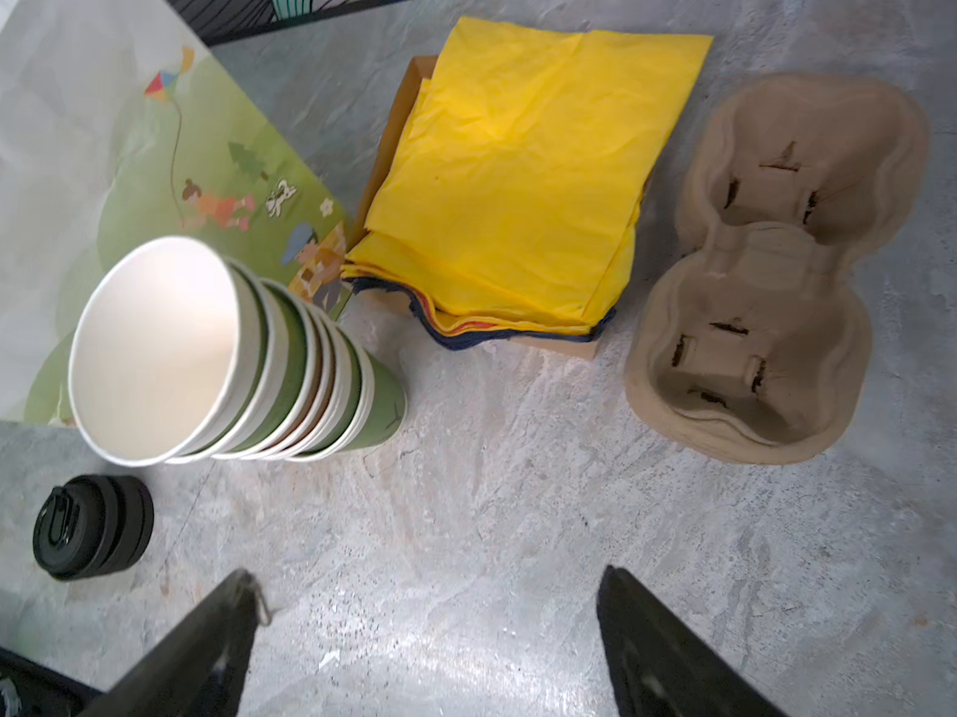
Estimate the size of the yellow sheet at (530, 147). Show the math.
Physical size ≈ 22.5 cm
Edge pixels: (471, 317), (570, 34)
Apparent size = √((570 − 471)² + (317 − 34)²) = 300 px
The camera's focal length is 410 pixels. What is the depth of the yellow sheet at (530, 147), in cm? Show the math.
Depth = focal length × physical size ÷ apparent size = 410 × 22.5 ÷ 300 = 30.8 cm
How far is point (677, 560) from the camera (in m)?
0.28
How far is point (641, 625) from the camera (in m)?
0.08
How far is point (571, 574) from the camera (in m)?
0.30
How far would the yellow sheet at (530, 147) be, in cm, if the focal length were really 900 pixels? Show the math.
Depth = focal length × physical size ÷ apparent size = 900 × 22.5 ÷ 300 = 67.5 cm
